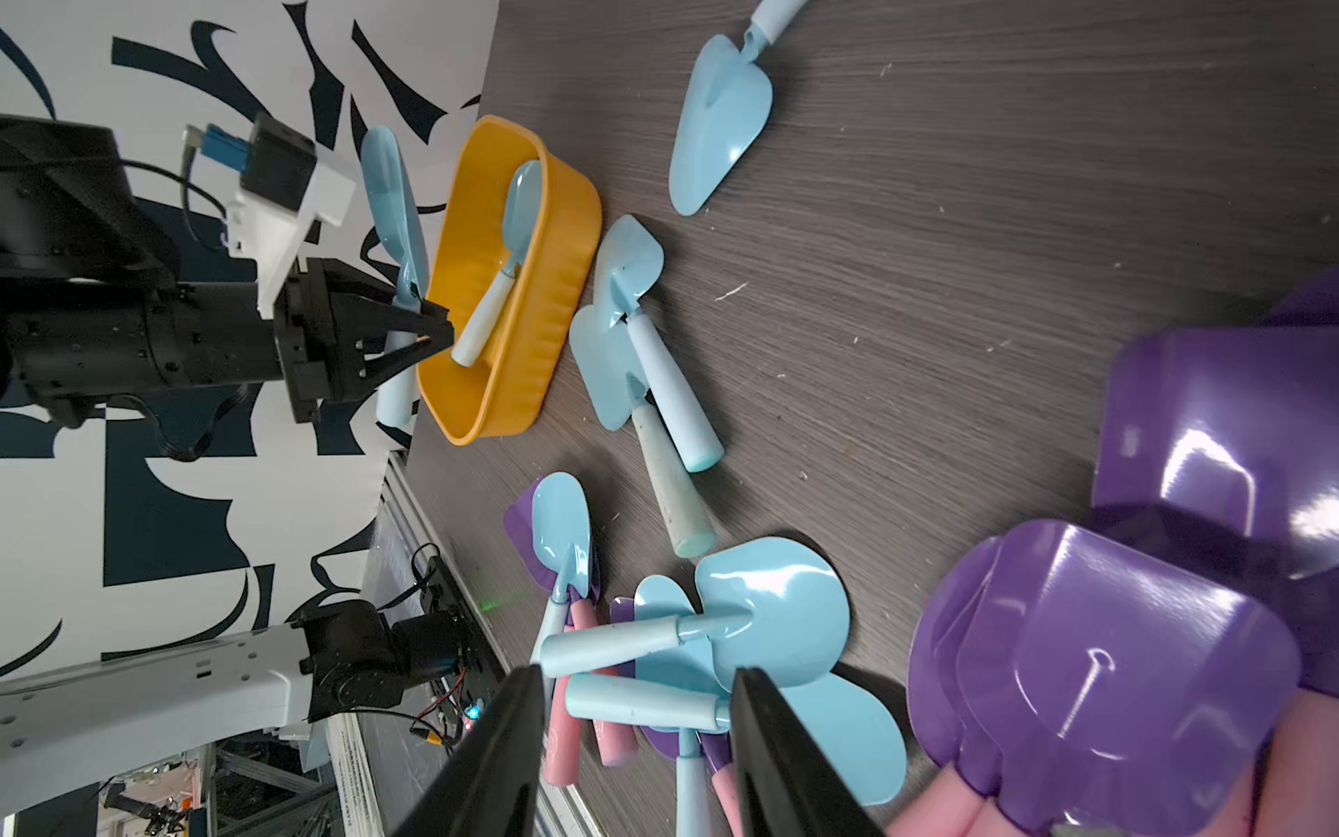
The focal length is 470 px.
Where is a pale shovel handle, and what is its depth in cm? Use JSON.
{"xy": [481, 323], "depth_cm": 45.8}
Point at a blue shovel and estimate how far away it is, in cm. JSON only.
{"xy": [727, 102], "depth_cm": 26.2}
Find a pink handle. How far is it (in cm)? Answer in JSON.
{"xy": [616, 736], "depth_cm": 30.6}
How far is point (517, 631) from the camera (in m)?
0.45
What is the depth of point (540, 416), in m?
0.43
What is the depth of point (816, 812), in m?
0.06
